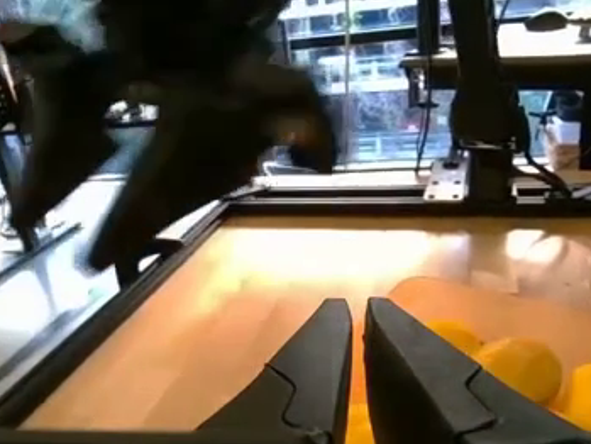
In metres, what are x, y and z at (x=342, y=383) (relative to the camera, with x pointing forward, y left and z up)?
(0.070, -0.006, -0.021)

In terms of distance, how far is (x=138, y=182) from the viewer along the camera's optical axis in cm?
21.2

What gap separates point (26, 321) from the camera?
7.827 feet

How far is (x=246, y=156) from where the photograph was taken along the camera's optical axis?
0.739ft

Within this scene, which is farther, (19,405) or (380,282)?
(380,282)

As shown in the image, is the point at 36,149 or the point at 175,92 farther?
the point at 36,149

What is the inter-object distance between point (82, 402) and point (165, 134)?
32.2 cm

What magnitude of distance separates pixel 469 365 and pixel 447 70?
985 mm

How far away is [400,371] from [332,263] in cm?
55.2

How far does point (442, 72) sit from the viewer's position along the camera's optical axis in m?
0.988

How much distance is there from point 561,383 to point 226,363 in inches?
10.44

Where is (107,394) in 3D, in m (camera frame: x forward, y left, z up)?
(0.456, 0.155, -0.142)

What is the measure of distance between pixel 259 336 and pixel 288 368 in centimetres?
44.6

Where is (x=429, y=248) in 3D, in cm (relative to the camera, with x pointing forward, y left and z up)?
(62.8, -15.4, -3.0)

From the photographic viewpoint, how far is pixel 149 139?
0.716 ft

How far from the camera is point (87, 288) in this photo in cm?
259.3

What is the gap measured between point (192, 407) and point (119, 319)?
0.171 metres

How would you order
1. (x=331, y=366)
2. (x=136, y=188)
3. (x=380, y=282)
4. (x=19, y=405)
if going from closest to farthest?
(x=331, y=366) → (x=136, y=188) → (x=19, y=405) → (x=380, y=282)

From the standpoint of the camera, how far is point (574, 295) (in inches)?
19.74

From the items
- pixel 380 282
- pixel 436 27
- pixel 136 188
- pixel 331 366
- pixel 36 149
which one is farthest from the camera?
pixel 436 27

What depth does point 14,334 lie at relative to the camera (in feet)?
7.512

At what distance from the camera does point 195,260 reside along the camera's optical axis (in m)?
0.677

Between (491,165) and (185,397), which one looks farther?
(491,165)
